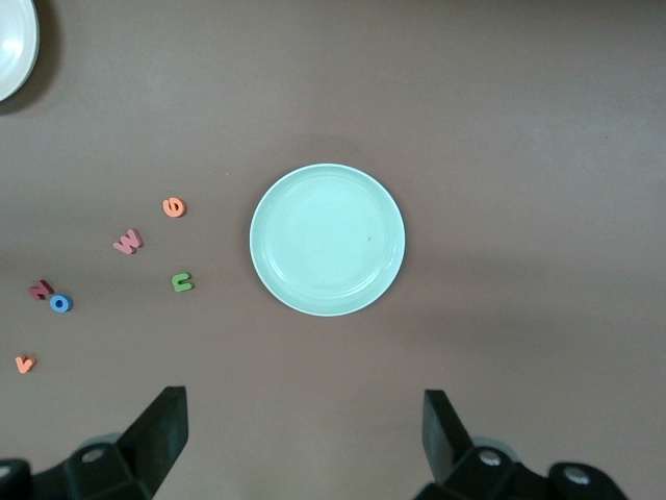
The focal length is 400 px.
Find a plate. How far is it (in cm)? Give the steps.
Pixel: (327, 229)
Edge pixels: (250, 240), (404, 240)
Apparent size = 404 − 250 = 154 px
Actual size ≈ 19.8 cm
Distance = focal length × actual size ÷ apparent size = 400 × 19.8 ÷ 154 = 51.4 cm
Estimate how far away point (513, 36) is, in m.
0.49
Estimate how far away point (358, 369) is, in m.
0.58
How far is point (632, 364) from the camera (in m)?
0.58
